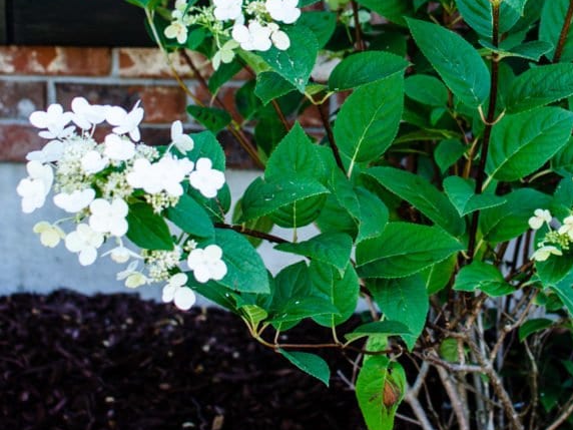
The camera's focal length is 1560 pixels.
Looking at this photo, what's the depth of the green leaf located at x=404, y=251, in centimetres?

154.1 cm.

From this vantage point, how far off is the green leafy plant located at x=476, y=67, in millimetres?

1580 mm.

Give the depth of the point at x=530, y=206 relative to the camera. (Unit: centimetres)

163.1 cm.

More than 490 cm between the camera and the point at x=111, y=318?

No.

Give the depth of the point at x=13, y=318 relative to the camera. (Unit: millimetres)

2404 mm.

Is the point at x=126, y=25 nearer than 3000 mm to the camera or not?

Yes.

